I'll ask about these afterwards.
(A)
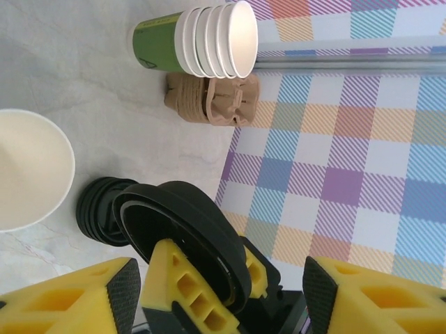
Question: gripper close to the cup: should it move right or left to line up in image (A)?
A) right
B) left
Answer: B)

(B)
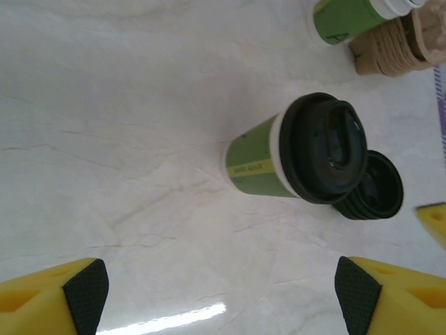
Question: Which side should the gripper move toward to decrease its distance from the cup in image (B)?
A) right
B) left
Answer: A)

